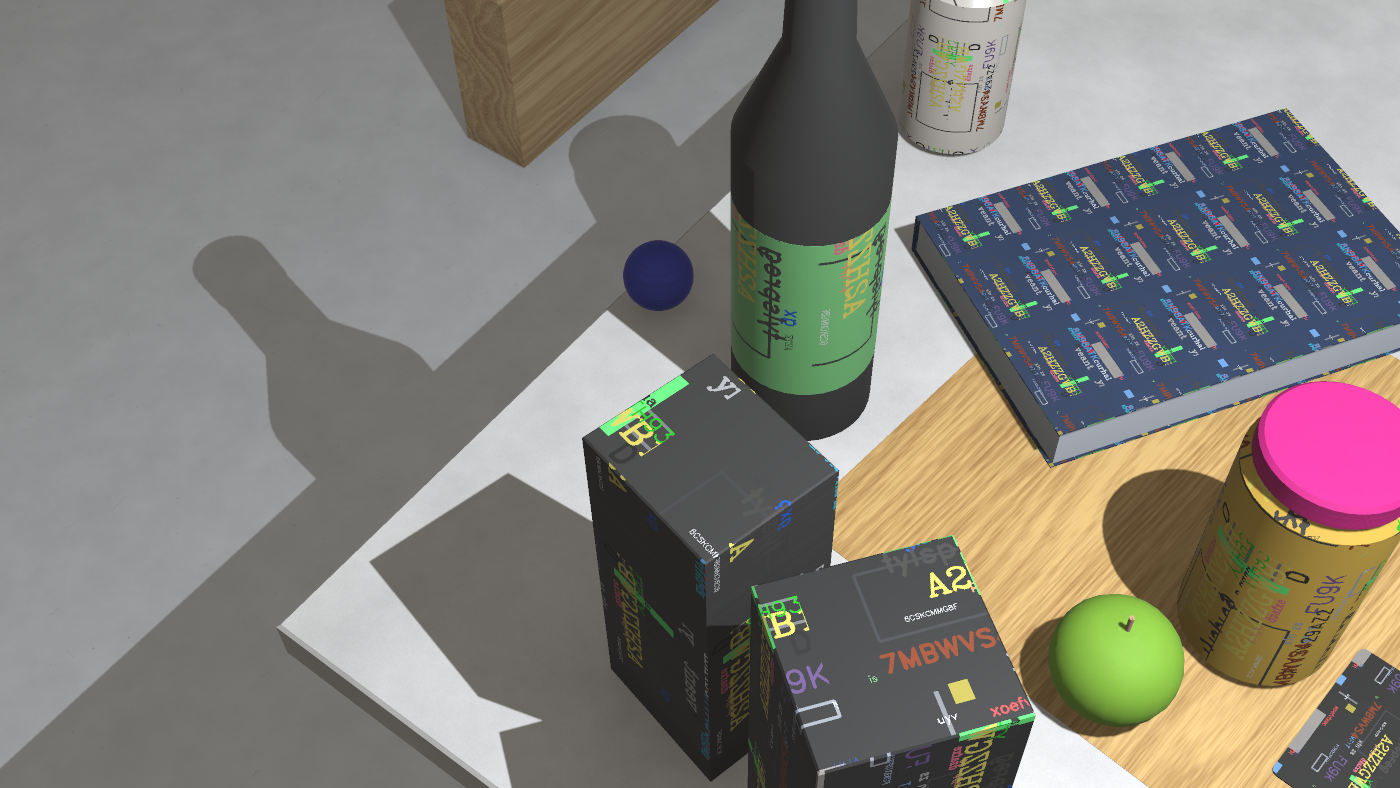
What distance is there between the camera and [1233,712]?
738mm

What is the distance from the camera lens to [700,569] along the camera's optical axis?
58.1 centimetres

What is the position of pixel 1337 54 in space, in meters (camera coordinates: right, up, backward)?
(0.413, 0.220, -1.025)

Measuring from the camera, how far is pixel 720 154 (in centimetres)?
198.4

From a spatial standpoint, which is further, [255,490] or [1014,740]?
[255,490]

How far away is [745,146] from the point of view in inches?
27.67

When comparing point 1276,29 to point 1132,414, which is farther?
point 1276,29

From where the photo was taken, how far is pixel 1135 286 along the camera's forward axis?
865 mm

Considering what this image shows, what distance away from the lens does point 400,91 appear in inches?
81.39

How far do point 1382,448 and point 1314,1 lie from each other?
515mm

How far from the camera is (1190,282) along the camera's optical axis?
34.09 inches

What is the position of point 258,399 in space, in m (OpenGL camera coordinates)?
(-0.490, -0.006, -1.754)

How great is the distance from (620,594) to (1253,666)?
0.297m

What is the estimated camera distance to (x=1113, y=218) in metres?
0.897

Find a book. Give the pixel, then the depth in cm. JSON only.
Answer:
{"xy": [1168, 282], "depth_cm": 86.6}

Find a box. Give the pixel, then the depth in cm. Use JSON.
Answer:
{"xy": [700, 545], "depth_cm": 57.9}

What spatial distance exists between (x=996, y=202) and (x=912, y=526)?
213mm

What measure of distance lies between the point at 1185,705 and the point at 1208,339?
8.10 inches

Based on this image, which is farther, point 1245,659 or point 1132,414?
point 1132,414
